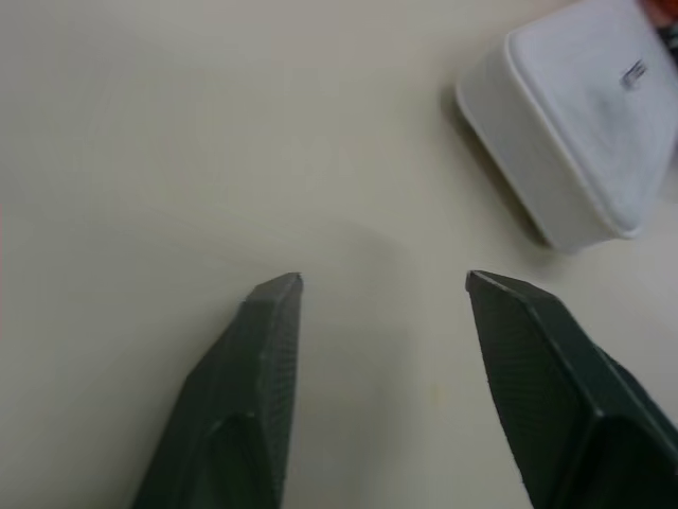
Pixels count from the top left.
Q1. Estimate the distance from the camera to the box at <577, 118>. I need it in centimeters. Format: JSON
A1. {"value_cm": 13.7}

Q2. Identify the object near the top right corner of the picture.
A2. It is a small white box-like object with rounded corners and a small dark mark on top.

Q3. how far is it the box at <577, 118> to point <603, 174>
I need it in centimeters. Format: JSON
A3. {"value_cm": 2.0}

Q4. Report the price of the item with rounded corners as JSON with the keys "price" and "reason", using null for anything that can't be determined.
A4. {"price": null, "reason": "The photo shows no price, so it can't be told."}

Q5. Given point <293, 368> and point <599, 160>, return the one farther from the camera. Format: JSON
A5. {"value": "point <599, 160>"}

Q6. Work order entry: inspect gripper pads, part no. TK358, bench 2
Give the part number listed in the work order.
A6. TK358

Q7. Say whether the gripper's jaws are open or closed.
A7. The jaws are open, with a clear gap between them.

